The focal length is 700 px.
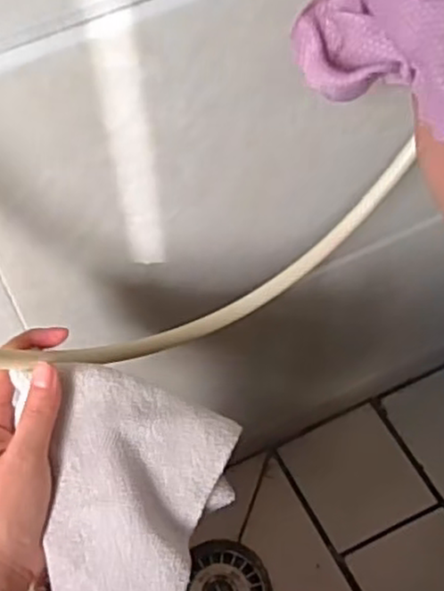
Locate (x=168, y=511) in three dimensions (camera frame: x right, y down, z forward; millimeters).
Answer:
(-30, 124, 388)

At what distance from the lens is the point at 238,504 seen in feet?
3.085

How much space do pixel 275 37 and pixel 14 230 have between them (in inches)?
7.65

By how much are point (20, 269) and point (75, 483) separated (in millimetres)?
159

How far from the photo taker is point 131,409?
399 mm

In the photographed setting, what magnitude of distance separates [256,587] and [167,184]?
2.005 feet

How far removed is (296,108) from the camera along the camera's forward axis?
483mm

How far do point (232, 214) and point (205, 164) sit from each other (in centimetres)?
6.3

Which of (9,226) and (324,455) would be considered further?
(324,455)

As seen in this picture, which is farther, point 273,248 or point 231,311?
point 273,248

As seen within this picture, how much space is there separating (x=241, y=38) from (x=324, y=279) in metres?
0.312

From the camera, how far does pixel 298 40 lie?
415 mm

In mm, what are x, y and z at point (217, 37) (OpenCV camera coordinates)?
(-4, -140, 410)

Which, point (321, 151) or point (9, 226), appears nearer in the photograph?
point (9, 226)

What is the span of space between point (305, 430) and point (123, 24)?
2.339 feet

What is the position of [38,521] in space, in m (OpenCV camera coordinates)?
(-0.104, 0.128, 0.379)

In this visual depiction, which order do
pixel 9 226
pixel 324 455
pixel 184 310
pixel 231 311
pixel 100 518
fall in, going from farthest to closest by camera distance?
pixel 324 455, pixel 184 310, pixel 231 311, pixel 9 226, pixel 100 518

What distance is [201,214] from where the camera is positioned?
0.518 meters

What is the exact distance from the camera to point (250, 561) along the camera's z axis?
0.898 m

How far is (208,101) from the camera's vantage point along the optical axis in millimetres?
441

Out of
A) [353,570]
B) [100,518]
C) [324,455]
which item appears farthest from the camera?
[324,455]

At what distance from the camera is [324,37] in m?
0.412

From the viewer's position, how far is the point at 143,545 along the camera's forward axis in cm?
36.9
